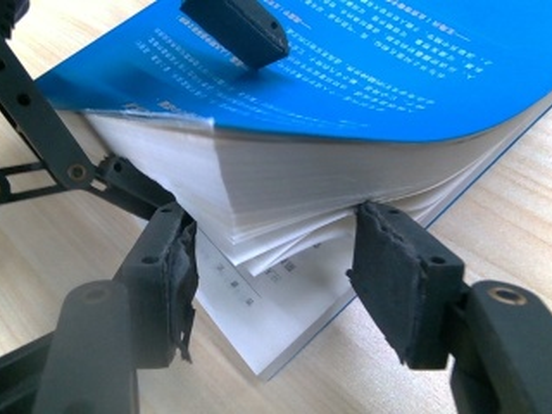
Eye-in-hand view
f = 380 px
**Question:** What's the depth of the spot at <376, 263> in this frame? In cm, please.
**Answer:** 8.9 centimetres.

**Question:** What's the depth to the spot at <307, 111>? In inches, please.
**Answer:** 5.1 inches.

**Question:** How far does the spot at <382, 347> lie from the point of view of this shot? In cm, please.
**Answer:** 14.1 centimetres.

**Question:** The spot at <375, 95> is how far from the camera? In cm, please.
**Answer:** 12.9 centimetres.

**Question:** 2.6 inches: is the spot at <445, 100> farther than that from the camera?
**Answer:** Yes.

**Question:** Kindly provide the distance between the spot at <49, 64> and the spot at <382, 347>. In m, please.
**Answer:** 0.241 metres.

